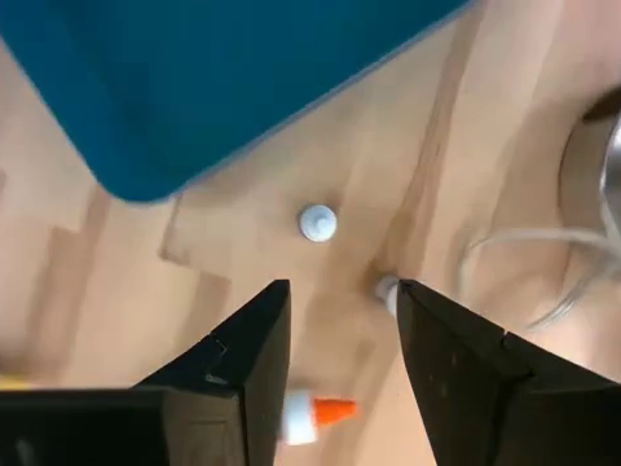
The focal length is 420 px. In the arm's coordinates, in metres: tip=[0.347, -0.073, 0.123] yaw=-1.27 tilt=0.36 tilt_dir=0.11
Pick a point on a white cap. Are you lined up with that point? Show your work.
White cap: at (318, 219)
Going straight down, the gripper lands at: (314, 263)
Gap right in the picture: about 0.000 m
Gap up in the picture: about 0.025 m
Picture right, in the arm's axes = (cos(yaw), sin(yaw)) = (cos(-1.27), sin(-1.27)) = (0.296, -0.955)
Picture up, in the arm's axes = (-sin(yaw), cos(yaw)) = (0.955, 0.296)
Move = gap right * picture right + gap up * picture up = 0.000 * (0.296, -0.955) + 0.025 * (0.955, 0.296) = (0.024, 0.007) m
New position = tip + move = (0.347, -0.073) + (0.024, 0.007) = (0.371, -0.066) m
Length of the move = sqrt(0.024^2 + 0.007^2) = 0.025 m
Lined up (within 0.02 m)? 0.025 >= 0.02, so no
